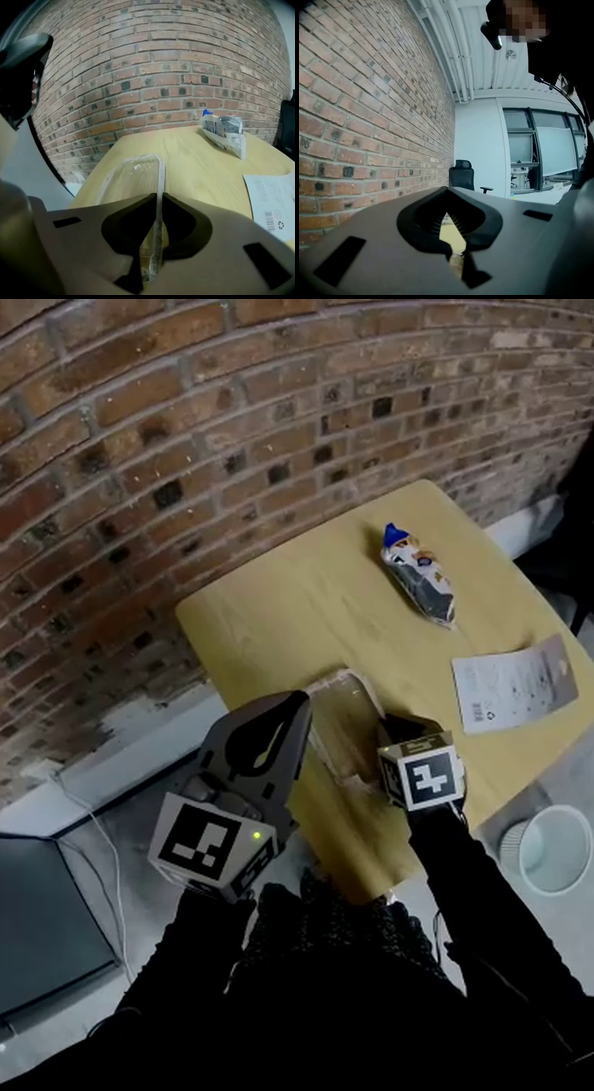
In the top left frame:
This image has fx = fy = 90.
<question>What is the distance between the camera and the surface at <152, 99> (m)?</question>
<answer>0.385</answer>
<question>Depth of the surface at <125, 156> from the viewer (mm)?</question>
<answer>273</answer>
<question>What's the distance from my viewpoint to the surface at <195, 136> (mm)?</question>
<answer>294</answer>
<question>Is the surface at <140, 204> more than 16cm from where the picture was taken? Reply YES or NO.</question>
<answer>NO.</answer>
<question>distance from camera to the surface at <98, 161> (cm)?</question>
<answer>58.9</answer>
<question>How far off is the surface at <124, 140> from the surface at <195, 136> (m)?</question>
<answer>0.316</answer>
